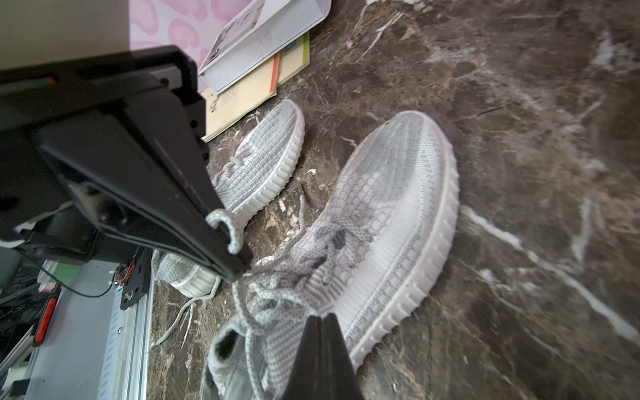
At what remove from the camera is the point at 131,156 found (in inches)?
3.15

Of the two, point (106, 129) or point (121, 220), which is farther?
point (121, 220)

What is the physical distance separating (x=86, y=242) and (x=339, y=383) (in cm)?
46.7

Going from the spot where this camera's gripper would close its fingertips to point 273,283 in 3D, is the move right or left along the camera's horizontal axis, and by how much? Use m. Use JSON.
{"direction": "left", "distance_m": 0.026}

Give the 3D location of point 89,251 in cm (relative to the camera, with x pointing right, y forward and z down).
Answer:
(-36.2, 35.4, 7.6)

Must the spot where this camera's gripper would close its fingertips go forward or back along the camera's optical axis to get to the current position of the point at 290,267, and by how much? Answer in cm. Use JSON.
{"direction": "forward", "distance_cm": 4.2}

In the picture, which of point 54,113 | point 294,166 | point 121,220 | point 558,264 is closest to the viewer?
point 54,113

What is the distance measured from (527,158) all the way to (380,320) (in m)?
0.14

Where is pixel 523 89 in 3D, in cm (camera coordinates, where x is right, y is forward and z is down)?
(15.0, 16.3, -7.6)

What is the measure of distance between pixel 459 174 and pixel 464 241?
4.7cm

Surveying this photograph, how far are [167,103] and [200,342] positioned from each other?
266 millimetres

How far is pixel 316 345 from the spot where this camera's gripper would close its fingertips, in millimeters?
21

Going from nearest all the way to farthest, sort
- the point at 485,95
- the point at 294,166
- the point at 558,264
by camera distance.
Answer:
the point at 558,264, the point at 485,95, the point at 294,166

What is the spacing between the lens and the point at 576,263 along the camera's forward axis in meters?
0.12

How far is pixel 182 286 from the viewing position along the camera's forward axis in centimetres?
25.1

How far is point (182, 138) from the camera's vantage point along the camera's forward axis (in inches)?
3.50

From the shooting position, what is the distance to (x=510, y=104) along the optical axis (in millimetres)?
165

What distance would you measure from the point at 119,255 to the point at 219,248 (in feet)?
1.44

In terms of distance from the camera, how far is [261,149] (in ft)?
0.82

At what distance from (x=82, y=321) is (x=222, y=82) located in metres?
0.55

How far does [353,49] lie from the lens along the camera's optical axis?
0.941ft

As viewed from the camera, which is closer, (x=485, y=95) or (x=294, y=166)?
(x=485, y=95)

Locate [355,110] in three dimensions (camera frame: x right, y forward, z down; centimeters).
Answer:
(4.2, 24.8, -9.3)

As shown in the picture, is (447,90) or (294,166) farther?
(294,166)

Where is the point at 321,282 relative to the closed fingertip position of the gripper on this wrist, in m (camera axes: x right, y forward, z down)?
(0.002, 0.040, -0.005)

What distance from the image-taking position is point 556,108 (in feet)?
0.49

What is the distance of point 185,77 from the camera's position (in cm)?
11.2
